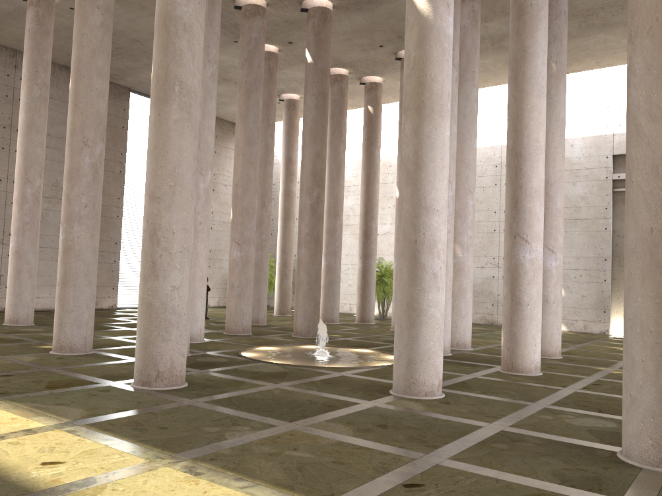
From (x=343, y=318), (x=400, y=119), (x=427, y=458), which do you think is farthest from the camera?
(x=343, y=318)

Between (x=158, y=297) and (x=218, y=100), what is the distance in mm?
21987

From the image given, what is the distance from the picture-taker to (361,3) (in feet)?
60.4

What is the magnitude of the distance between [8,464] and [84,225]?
7.87 m

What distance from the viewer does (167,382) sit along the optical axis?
905cm

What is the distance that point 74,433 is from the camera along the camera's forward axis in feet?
21.0

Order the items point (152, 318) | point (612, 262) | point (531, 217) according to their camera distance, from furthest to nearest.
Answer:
1. point (612, 262)
2. point (531, 217)
3. point (152, 318)

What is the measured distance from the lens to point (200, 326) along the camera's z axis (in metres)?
15.4

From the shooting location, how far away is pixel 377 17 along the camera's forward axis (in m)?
19.3

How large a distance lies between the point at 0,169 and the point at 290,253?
12.5 metres

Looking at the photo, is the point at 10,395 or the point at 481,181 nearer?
the point at 10,395

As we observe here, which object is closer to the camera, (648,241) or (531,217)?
(648,241)

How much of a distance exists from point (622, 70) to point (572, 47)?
4541mm

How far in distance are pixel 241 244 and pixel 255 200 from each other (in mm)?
1446

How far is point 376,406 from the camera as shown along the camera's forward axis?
8429 millimetres

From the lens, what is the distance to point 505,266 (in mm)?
12515

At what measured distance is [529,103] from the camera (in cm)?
1236

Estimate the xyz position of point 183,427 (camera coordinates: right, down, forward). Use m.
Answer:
(-1.72, 2.10, 6.83)

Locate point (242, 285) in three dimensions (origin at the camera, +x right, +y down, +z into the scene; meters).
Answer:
(-2.69, 1.14, 17.81)

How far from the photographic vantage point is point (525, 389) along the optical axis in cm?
1037

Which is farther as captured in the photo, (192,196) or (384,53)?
(384,53)

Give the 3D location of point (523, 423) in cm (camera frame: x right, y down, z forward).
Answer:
(256, 233, 780)

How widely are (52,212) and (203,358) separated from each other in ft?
51.7
